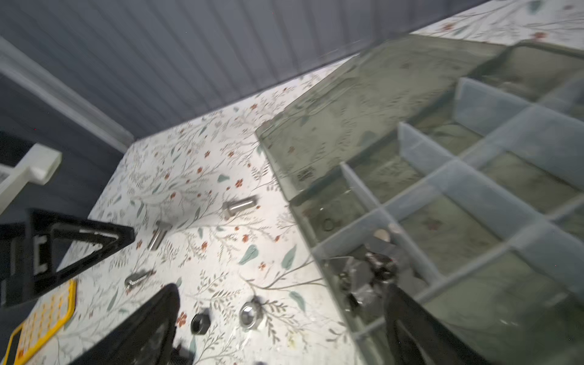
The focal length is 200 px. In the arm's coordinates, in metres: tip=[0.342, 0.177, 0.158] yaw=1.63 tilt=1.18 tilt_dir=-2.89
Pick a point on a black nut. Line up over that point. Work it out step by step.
Black nut: pixel (201, 321)
Spot straight below the gripper: (343, 323)
Error right in the picture ~ -0.177 m
Error up in the picture ~ 0.009 m
Picture right, in the arm's axes = (cos(yaw), sin(yaw)) = (cos(1.63), sin(1.63)) = (-0.059, 0.998)
Picture up, in the arm's axes = (-sin(yaw), cos(yaw)) = (-0.998, -0.059)
Move = error right * picture right + error up * picture up = -0.177 * (-0.059, 0.998) + 0.009 * (-0.998, -0.059) = (0.001, -0.177) m
Target = tip + move = (0.342, 0.177) + (0.001, -0.177) = (0.343, 0.000) m
Distance to move = sqrt(0.001**2 + (-0.177)**2) = 0.177 m
Lined up before the move (within 0.02 m)? 0.177 >= 0.02, so no
